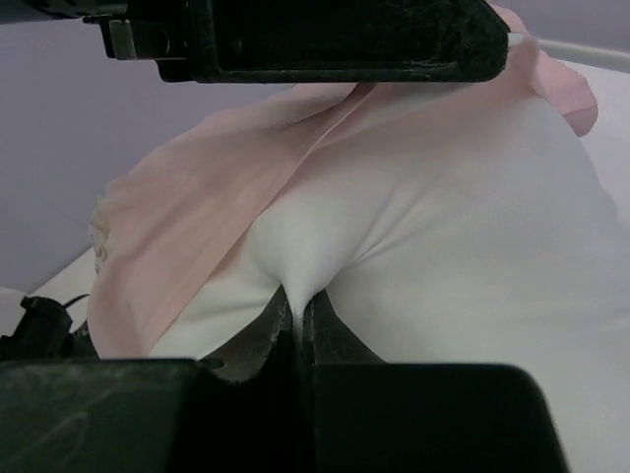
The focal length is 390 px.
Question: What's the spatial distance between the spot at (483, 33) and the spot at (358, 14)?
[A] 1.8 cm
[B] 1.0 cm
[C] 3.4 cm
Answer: C

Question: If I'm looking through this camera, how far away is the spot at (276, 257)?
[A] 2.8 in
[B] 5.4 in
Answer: B

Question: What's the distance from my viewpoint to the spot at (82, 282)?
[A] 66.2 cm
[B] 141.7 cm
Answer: A

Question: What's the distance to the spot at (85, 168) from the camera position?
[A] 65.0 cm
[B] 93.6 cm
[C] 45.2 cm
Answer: A

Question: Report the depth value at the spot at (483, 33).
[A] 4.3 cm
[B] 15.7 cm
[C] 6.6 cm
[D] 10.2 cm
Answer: D

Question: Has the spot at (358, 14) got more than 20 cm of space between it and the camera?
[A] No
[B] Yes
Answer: A

